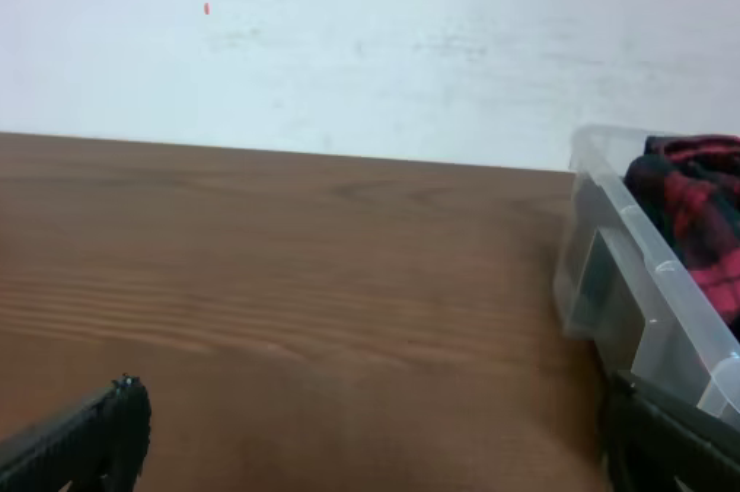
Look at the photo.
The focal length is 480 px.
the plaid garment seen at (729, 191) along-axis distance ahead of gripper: 0.169 m.
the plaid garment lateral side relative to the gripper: Right.
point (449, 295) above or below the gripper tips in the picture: Above.
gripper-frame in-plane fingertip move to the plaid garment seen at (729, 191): 0.199 m right, then 0.021 m down.
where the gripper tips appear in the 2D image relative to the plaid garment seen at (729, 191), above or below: Below.
